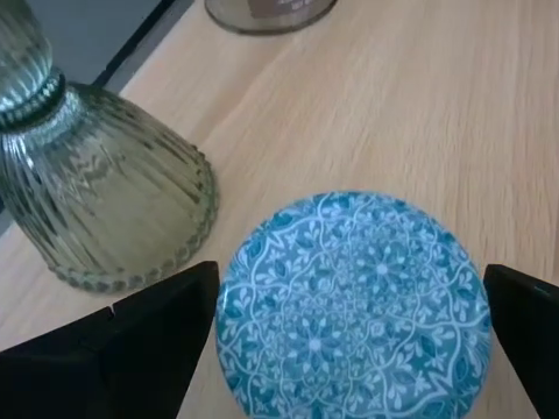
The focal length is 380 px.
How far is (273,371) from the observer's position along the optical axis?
0.08m

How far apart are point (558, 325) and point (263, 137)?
0.12m

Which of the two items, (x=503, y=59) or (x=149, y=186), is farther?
(x=503, y=59)

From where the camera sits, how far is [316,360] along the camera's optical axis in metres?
0.08

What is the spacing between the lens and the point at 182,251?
13.6 cm

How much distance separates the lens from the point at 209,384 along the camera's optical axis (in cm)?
11.6

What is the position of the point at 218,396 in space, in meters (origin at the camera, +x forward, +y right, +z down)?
(0.114, -0.018, 0.056)

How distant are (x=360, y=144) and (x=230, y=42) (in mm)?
94

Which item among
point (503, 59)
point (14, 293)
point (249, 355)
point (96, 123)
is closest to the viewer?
point (249, 355)

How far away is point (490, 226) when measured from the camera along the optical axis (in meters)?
0.13

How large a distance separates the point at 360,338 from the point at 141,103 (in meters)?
0.15

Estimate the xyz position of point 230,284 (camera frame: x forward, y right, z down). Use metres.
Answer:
(0.089, -0.011, 0.017)

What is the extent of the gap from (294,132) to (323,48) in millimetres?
54

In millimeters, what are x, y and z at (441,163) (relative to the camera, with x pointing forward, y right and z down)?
(142, 63, -18)

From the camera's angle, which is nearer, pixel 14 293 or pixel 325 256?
pixel 325 256

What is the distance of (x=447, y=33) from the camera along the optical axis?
0.18 meters

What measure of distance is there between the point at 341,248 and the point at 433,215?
0.06 m

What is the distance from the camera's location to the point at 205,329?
0.10 metres

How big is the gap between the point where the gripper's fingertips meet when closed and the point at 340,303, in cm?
2.7

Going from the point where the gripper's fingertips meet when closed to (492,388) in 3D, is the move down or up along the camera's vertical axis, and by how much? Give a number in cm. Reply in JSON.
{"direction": "down", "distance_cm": 3.1}

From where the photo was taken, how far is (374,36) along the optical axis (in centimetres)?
18.3

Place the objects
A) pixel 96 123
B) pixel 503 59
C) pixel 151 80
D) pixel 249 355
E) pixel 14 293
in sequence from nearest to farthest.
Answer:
pixel 249 355, pixel 96 123, pixel 14 293, pixel 503 59, pixel 151 80

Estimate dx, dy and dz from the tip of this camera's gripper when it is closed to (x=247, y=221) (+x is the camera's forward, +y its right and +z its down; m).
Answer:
(0.035, -0.032, -0.016)

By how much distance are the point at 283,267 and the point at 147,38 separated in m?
2.06

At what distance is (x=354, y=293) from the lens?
8.3 cm

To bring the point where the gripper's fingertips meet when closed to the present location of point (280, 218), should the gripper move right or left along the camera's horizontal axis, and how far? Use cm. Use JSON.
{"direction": "left", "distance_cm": 2.0}

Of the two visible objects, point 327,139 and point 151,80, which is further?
point 151,80
